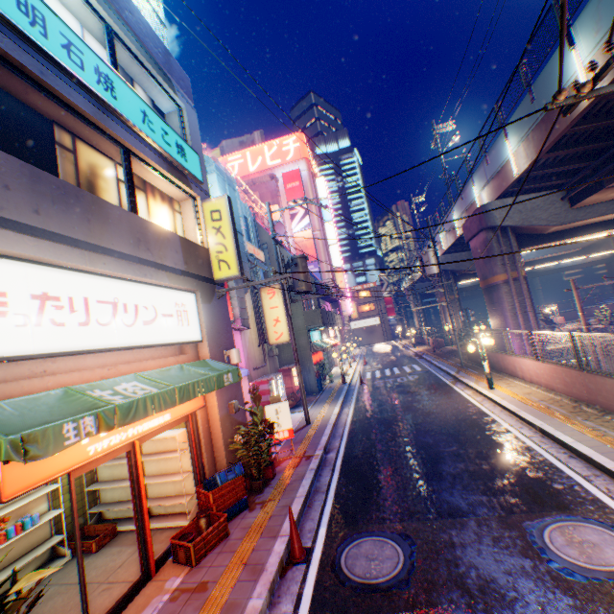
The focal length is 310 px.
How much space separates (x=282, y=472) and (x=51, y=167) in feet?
28.7

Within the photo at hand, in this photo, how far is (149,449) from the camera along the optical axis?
7.65 metres

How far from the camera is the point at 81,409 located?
3.95m

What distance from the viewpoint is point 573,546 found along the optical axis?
4.62 m

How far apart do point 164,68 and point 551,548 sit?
44.7 feet

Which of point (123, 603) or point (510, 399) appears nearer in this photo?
point (123, 603)

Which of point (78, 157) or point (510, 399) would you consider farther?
point (510, 399)

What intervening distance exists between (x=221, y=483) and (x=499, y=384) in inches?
495

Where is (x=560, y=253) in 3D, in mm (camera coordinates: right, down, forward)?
(24616, -5165, 29781)

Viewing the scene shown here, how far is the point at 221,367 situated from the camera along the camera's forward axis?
7.60m

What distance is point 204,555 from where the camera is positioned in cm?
566

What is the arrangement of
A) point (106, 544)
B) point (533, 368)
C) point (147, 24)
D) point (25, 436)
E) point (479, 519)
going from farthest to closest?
point (533, 368)
point (147, 24)
point (106, 544)
point (479, 519)
point (25, 436)

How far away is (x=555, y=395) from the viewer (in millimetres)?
10703

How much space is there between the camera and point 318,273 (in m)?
41.7

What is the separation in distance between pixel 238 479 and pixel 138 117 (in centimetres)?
860

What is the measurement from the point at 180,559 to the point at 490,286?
65.1ft

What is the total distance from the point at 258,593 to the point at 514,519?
449 cm

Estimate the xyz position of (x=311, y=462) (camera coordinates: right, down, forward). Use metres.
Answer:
(0.13, 4.57, 8.99)

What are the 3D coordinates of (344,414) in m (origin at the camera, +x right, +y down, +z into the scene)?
(1.75, 4.99, 14.18)

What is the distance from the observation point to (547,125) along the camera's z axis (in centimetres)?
1204

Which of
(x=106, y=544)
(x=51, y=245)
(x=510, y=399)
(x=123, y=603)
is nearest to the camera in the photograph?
(x=51, y=245)

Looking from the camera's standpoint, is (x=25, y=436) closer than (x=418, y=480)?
Yes

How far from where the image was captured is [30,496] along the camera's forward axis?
6.14m
